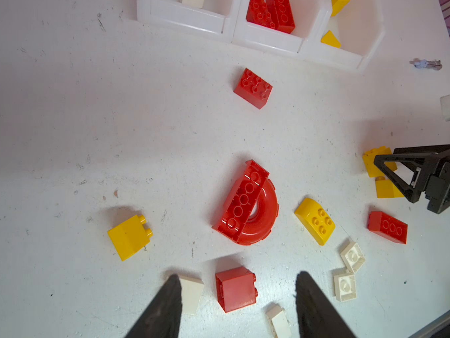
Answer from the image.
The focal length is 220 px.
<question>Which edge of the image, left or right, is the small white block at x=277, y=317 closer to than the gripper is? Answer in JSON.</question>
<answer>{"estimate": "right"}</answer>
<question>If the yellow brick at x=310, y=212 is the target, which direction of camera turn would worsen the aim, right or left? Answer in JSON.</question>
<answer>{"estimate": "left"}</answer>
